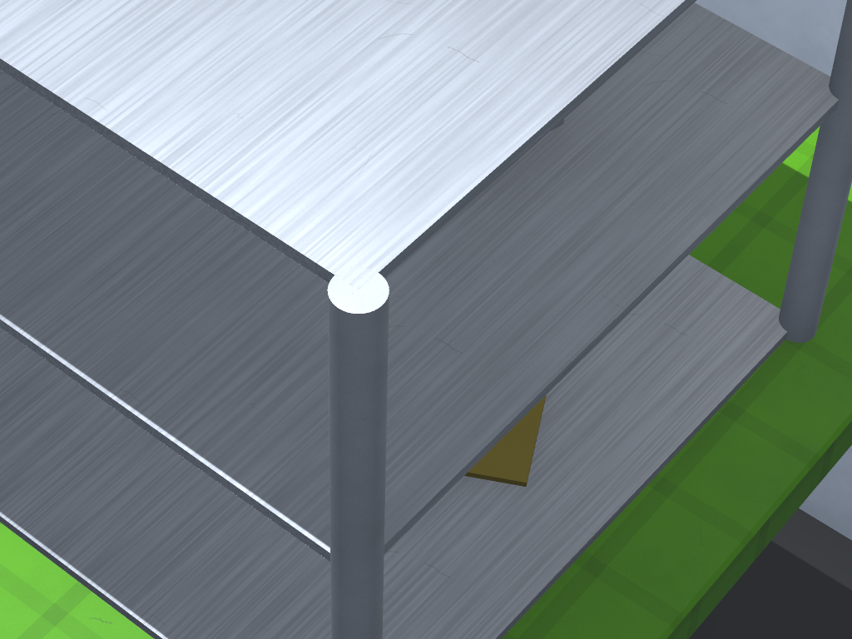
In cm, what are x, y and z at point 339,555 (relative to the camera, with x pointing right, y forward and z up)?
(-2.8, 77.2, -7.7)

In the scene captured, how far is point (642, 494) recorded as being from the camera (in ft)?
3.28

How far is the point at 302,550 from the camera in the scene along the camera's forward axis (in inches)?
38.25

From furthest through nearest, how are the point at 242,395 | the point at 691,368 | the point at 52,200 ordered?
the point at 691,368 → the point at 52,200 → the point at 242,395

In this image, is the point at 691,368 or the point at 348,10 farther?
the point at 691,368

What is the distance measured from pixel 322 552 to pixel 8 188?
0.20m

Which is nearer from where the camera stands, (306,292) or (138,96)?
(138,96)

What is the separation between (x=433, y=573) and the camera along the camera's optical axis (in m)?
0.97

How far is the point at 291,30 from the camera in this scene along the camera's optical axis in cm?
75.1

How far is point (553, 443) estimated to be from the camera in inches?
39.77

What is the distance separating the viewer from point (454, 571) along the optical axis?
3.172 ft

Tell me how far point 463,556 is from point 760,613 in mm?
886

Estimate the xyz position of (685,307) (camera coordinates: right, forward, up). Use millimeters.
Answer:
(116, 1061, 5)

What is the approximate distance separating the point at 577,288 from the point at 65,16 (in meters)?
0.23

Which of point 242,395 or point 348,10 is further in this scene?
point 242,395

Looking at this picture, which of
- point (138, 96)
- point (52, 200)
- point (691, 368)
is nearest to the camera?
point (138, 96)

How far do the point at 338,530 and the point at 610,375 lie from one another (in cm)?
29.7

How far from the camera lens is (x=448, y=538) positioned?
38.47 inches

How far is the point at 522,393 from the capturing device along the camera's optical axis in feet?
2.77

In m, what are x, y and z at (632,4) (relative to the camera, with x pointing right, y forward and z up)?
(0.067, 0.762, 0.101)

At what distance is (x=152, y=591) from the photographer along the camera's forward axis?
0.96 metres

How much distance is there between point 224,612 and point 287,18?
29.3cm

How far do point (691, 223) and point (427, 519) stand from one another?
17.8 cm
